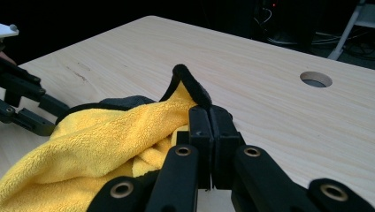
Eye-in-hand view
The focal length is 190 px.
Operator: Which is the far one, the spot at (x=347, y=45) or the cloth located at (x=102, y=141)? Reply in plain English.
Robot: The spot at (x=347, y=45), it's more distant.
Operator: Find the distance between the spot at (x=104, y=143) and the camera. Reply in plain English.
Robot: About 6.0 in from the camera.
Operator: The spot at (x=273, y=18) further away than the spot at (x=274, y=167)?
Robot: yes
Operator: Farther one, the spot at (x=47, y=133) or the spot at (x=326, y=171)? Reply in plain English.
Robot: The spot at (x=47, y=133) is farther.
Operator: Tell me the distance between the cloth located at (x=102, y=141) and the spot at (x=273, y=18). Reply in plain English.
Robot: About 76.1 in apart.
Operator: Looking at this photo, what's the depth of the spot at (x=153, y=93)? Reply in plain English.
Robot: The spot at (x=153, y=93) sits about 13.3 in away.
